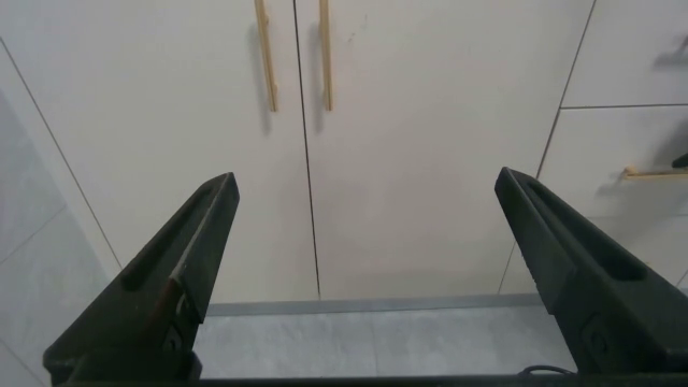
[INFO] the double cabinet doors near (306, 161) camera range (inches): 23
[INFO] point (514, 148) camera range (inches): 22
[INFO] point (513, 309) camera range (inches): 34
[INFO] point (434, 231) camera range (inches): 26
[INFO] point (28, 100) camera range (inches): 20
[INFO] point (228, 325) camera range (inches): 33
